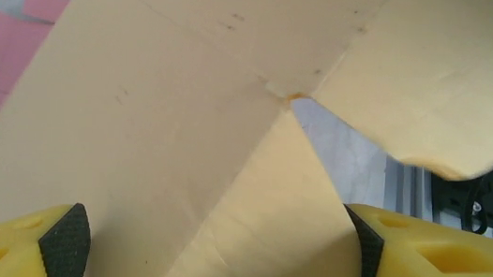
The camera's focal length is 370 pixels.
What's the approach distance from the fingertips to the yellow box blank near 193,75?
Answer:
16 millimetres
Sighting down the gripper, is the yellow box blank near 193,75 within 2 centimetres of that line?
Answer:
no
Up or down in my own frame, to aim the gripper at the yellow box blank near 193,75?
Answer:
up
